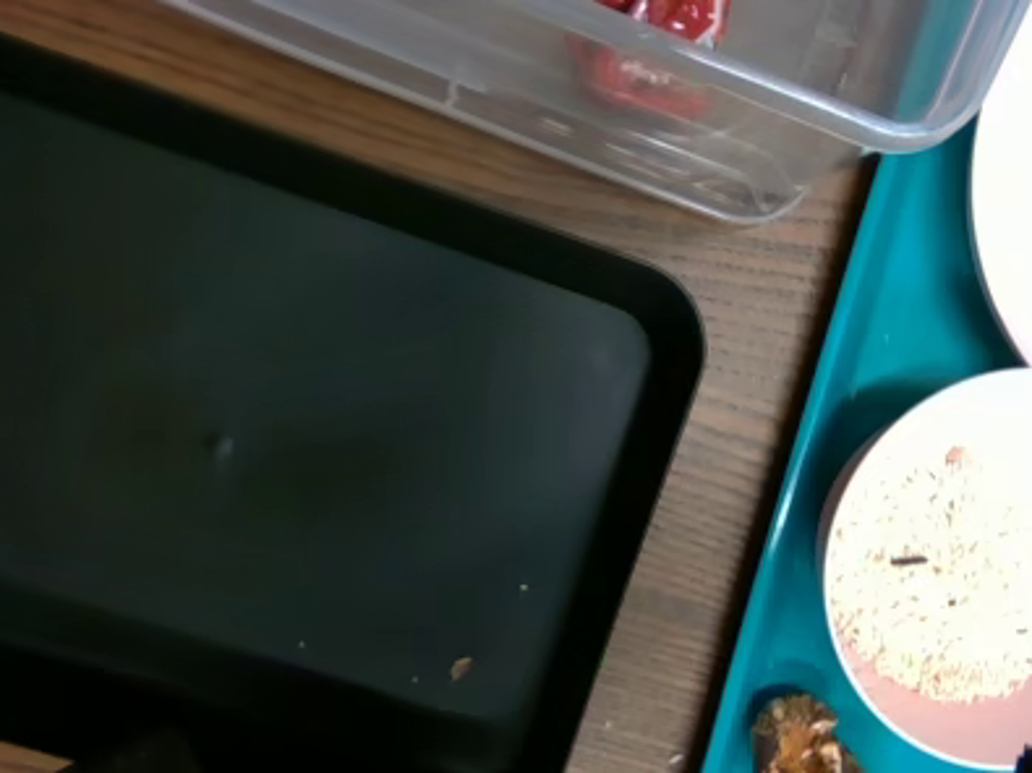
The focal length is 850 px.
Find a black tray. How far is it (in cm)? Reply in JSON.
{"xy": [225, 413], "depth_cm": 27.0}
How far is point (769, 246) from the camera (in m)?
0.28
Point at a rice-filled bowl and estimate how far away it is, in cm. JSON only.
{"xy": [1015, 520], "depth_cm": 27.7}
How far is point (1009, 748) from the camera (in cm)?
26.0
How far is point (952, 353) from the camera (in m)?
0.29
